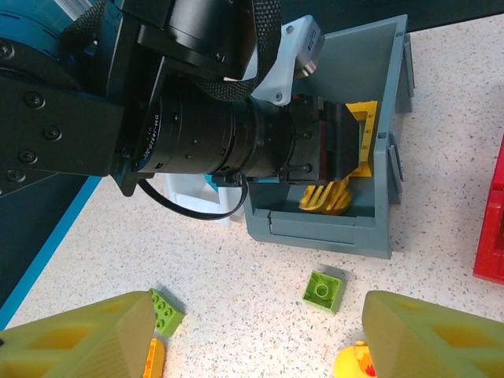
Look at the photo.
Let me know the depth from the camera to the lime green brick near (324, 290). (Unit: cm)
Roughly 31 cm
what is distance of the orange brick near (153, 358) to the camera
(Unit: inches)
Roughly 14 in
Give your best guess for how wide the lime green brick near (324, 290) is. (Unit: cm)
Roughly 4 cm
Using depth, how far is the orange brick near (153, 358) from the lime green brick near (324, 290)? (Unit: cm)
Roughly 21 cm
